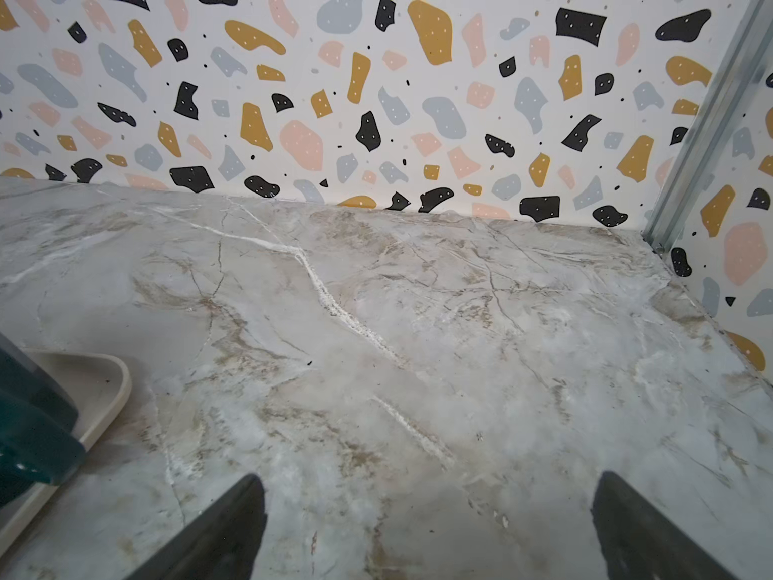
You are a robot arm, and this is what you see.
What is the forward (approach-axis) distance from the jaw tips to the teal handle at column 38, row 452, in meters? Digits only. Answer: 0.046
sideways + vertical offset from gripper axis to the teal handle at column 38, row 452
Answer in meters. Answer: left 0.173, then down 0.038
